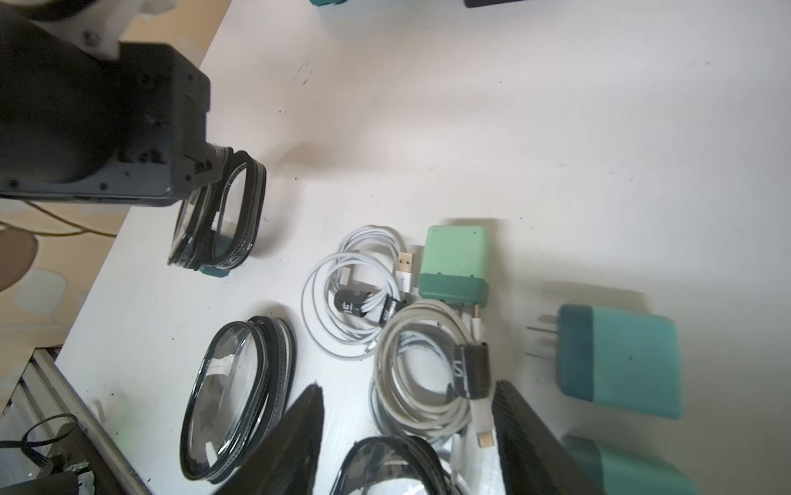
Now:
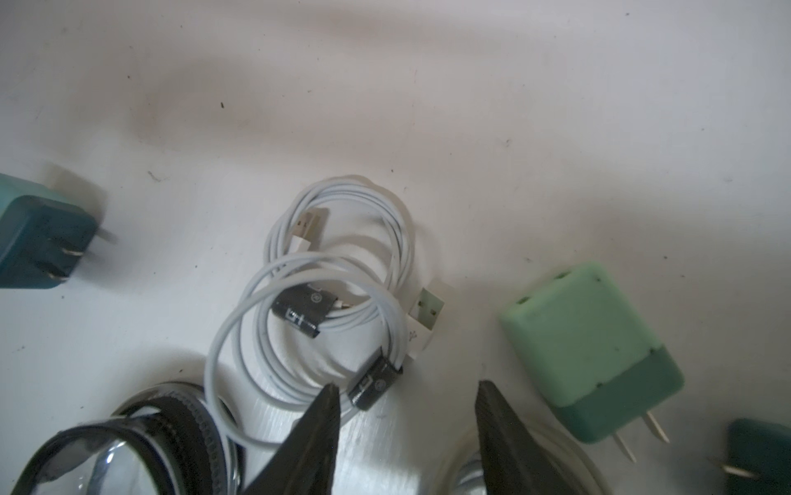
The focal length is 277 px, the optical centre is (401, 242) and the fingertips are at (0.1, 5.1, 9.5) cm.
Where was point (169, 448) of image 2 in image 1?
[264, 338]
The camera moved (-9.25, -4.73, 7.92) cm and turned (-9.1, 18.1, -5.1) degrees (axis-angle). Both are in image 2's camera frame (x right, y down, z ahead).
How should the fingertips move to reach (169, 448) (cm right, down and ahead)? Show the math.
In image 1: (264, 338)
Lens distortion: small
With the camera's turn undone = (264, 338) rotated by (9.1, -18.1, 5.1) degrees = (131, 289)
Parallax in y = 289 - 448 = -159 px
Pixels from centre = 289 - 242 = 47 px
Depth = (focal length * move down - pixels from centre * move ahead) / parallax = (277 * (-4.73) - 47 * 7.92) / (-159) = (-1310.21 - 372.24) / (-159) = -1682.45 / (-159) = 10.6 cm
Right of the camera: about -8.9 cm
Down from the camera: about 7.4 cm
Offset = (right, down, depth) - fingertips = (-8.9, 7.4, 10.6) - (0.1, 5.1, 9.5) = (-9.0, 2.3, 1.1) cm
Is that point where the fingertips would close? no
